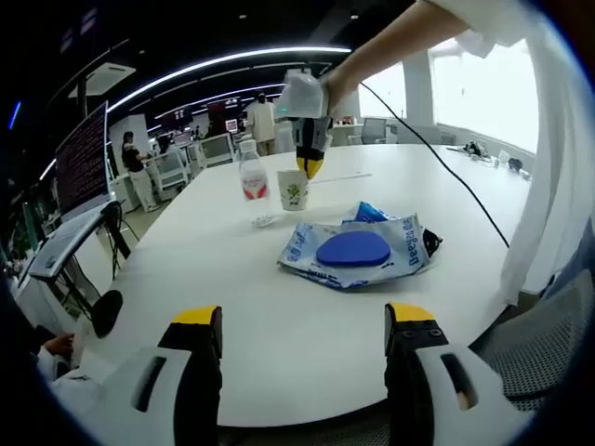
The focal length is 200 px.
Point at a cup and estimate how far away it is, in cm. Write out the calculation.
Position in the image: (292, 190)
Edge pixels: (292, 170), (295, 210)
Apparent size = √((295 − 292)² + (210 − 170)²) = 40 px
Physical size ≈ 8.5 cm
Distance = focal length × physical size / apparent size = 200 × 8.5 / 40 = 42.5 cm
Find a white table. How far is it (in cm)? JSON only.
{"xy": [308, 316], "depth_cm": 21.7}
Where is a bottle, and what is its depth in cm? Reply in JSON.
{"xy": [252, 183], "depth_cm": 36.0}
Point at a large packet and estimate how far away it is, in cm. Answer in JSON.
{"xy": [358, 252], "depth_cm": 27.4}
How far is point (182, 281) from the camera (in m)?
0.279
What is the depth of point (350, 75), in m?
0.259
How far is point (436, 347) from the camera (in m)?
0.055
